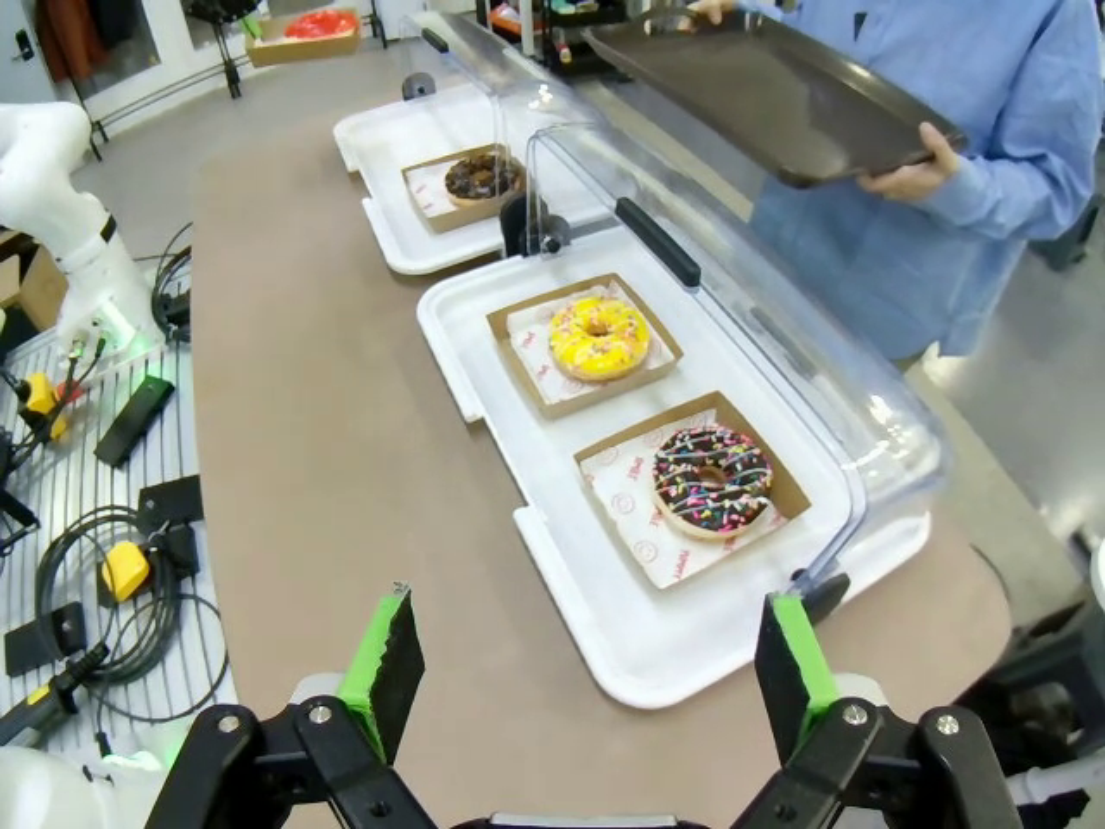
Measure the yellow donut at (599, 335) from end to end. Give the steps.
Actual span ≈ 9.0 cm
Endpoints: (549, 339), (648, 339)
Span in the image = 648 - 549 = 99 px
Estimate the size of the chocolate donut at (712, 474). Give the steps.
Actual span ≈ 9.1 cm
Endpoints: (653, 482), (770, 482)
Span in the image = 770 - 653 = 117 px
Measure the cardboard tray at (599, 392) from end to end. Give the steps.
Actual span ≈ 14.5 cm
Endpoints: (512, 370), (655, 315)
Span in the image = √((655 - 512)² + (370 - 315)²) = 153 px
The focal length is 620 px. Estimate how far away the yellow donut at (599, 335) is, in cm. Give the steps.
Depth = focal length · actual span / span in the image = 620 · 9.0 / 99 = 56.4 cm
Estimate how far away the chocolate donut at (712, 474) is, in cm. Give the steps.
Depth = focal length · actual span / span in the image = 620 · 9.1 / 117 = 48.2 cm
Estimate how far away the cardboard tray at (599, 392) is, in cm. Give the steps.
Depth = focal length · actual span / span in the image = 620 · 14.5 / 153 = 58.8 cm
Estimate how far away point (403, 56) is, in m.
3.02
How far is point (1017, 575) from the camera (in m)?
1.34
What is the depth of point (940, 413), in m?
1.64
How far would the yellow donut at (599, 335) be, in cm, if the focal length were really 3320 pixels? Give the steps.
Depth = focal length · actual span / span in the image = 3320 · 9.0 / 99 = 301.8 cm
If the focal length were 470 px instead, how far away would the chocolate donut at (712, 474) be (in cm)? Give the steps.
Depth = focal length · actual span / span in the image = 470 · 9.1 / 117 = 36.6 cm
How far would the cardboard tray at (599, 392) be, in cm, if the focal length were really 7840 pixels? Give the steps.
Depth = focal length · actual span / span in the image = 7840 · 14.5 / 153 = 743.0 cm
